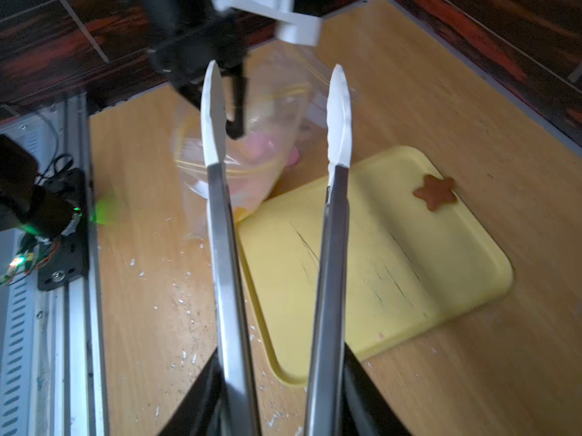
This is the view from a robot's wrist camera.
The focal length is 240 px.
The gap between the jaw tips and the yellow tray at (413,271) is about twenty-seven centimetres.
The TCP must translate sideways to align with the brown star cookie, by twenty-two centimetres right.
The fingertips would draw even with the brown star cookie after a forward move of twenty-six centimetres.
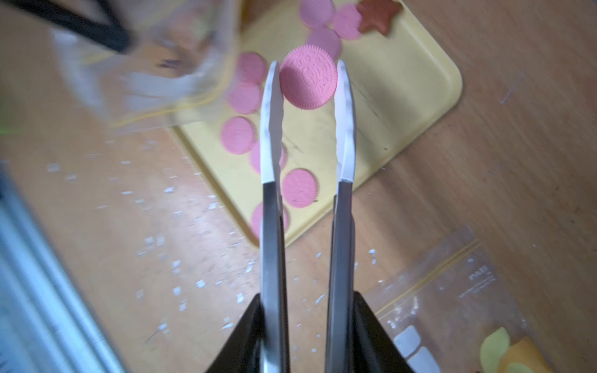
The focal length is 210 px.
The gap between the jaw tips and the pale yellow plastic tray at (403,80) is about twenty-six centimetres.
